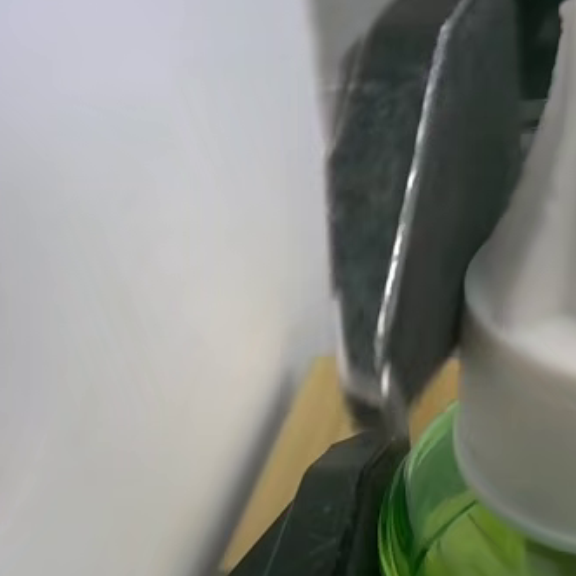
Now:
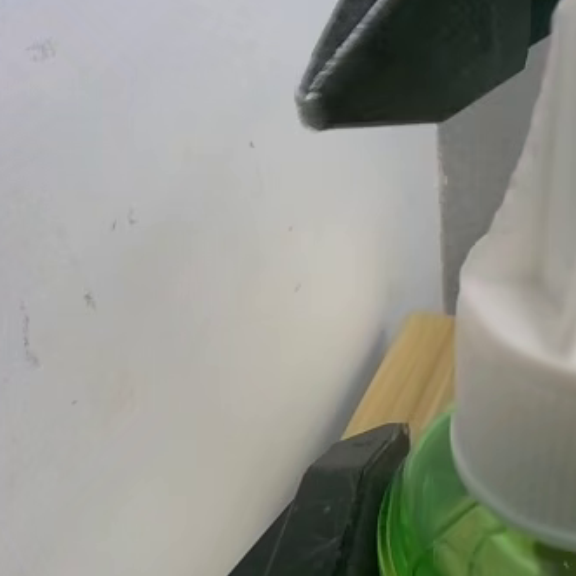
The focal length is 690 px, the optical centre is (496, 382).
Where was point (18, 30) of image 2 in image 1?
out of view
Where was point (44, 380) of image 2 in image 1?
out of view
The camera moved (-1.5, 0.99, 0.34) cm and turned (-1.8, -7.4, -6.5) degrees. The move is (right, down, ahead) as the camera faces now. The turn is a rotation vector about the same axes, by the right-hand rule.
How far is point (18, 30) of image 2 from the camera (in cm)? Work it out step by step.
In image 1: out of view, so can't triangulate
Depth by eye ≈ 23.8 cm
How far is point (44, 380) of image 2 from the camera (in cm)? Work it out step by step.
In image 1: out of view, so can't triangulate
Depth by eye ≈ 26.1 cm
